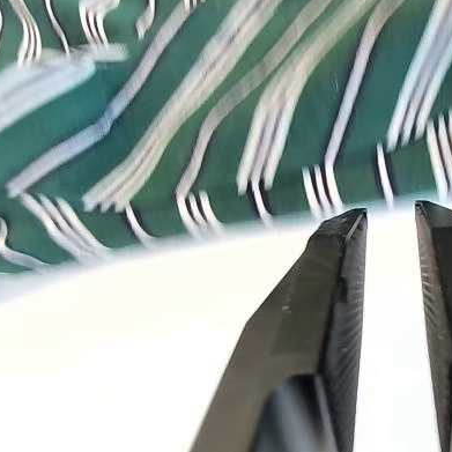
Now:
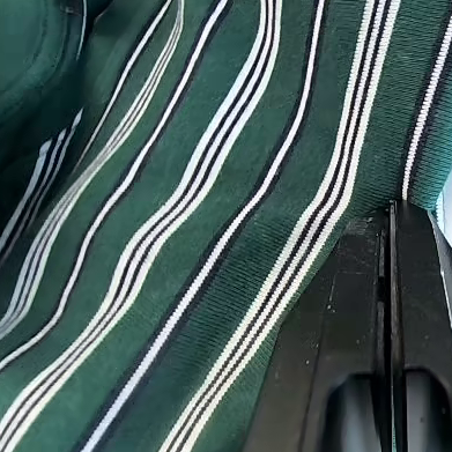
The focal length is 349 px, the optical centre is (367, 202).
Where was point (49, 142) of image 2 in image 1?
out of view
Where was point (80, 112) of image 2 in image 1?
out of view
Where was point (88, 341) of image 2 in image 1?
out of view
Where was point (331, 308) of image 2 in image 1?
on the gripper
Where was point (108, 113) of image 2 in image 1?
out of view
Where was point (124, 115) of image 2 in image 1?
out of view
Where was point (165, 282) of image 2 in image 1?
out of view
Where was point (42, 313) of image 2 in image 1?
out of view
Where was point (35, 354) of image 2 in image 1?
out of view
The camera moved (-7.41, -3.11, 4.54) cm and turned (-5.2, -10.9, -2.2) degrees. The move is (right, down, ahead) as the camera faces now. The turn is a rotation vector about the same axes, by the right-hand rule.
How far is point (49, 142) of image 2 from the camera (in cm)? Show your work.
In image 1: out of view, so can't triangulate
Depth: about 18.4 cm
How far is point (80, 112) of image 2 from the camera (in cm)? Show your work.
In image 1: out of view, so can't triangulate
Depth: about 18.8 cm
